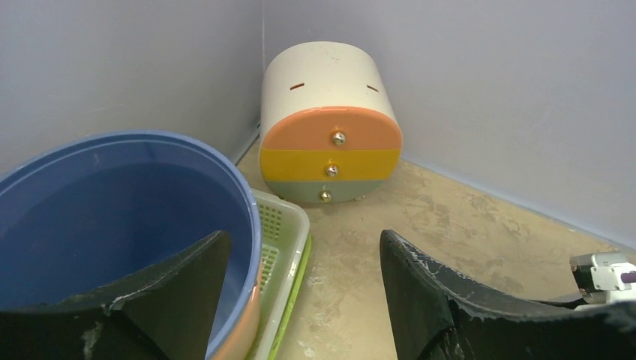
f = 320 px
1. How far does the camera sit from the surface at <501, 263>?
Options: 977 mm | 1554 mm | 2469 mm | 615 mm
615 mm
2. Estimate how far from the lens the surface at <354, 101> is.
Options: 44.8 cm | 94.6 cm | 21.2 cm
44.8 cm
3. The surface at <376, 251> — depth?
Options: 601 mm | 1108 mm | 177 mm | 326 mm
601 mm
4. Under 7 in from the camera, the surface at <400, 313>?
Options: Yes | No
Yes
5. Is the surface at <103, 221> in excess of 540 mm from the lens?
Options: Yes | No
No
